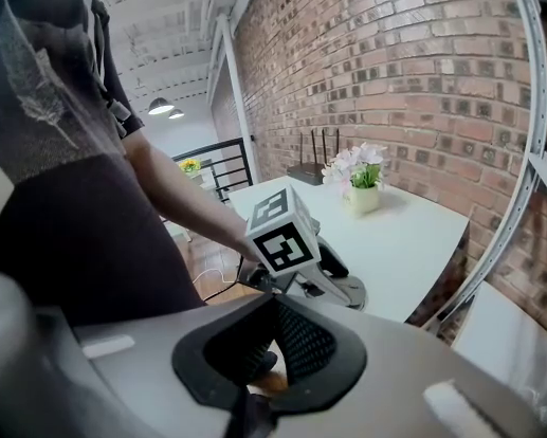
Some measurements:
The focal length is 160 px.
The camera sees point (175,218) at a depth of ten inches.
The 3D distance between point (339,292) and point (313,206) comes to fourteen inches.
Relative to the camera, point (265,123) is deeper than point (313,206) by thirty-eight inches.
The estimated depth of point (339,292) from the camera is eight inches.
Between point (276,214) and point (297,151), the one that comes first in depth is point (276,214).
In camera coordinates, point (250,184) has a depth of eighty-eight inches.
